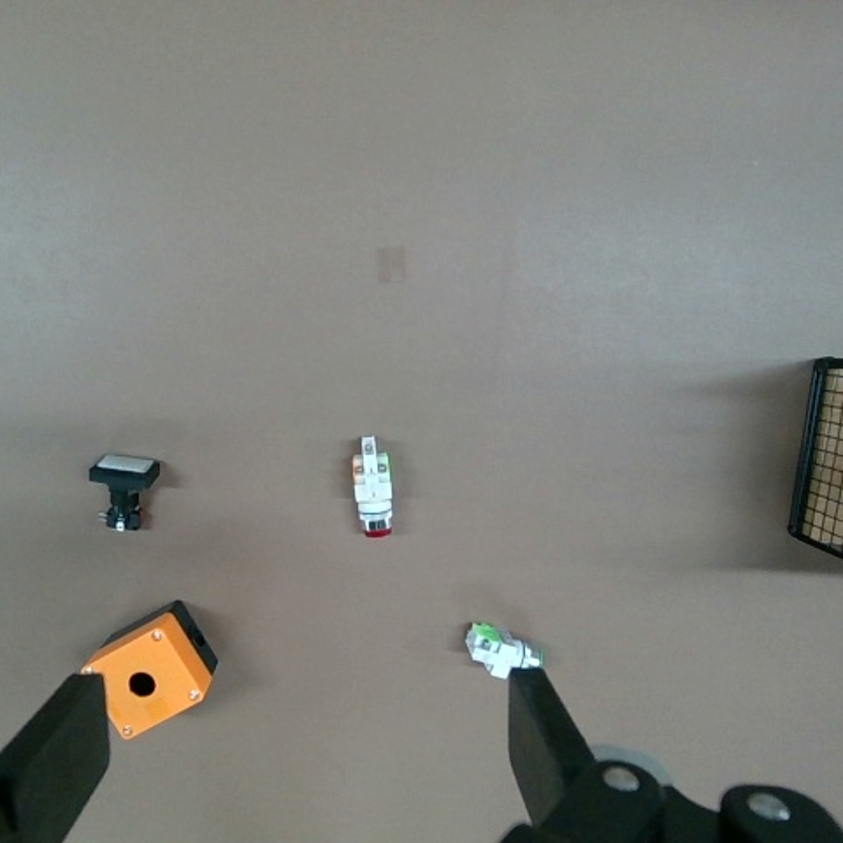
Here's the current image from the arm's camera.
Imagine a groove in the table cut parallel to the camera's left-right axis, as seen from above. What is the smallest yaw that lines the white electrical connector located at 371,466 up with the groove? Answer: Roughly 85°.
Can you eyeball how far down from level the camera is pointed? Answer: Roughly 81°.
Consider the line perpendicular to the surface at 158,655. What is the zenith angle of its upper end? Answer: Roughly 4°.
